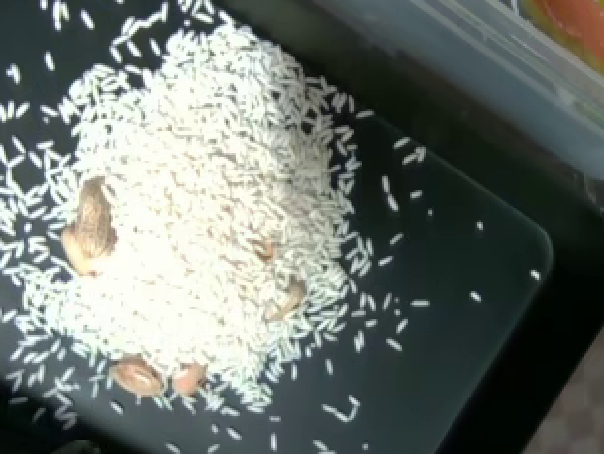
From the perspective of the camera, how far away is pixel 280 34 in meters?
0.242

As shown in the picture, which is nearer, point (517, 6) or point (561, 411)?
point (517, 6)

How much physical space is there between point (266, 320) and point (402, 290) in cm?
5.5

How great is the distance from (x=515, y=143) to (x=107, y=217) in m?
0.151

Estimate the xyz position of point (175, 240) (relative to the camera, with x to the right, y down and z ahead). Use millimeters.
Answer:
(-46, 5, 249)

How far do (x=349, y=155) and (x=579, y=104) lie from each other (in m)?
0.107

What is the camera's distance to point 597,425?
0.261 metres

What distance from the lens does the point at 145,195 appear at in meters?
0.247

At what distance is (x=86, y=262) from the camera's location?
24.9 centimetres

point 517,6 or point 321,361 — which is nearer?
point 517,6

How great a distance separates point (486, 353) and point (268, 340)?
0.089 m

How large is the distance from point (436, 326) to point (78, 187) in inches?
5.71

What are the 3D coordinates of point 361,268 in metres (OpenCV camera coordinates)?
(0.024, 0.016, 0.252)

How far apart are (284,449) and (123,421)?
6.2 cm

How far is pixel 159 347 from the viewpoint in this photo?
0.252 m

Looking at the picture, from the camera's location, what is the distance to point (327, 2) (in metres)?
0.216

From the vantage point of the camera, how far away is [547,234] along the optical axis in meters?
0.252

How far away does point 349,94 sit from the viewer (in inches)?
9.72

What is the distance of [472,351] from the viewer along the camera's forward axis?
0.843 feet

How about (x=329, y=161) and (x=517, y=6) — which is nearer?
(x=517, y=6)

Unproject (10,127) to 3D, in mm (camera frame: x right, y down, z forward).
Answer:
(-101, -35, 246)
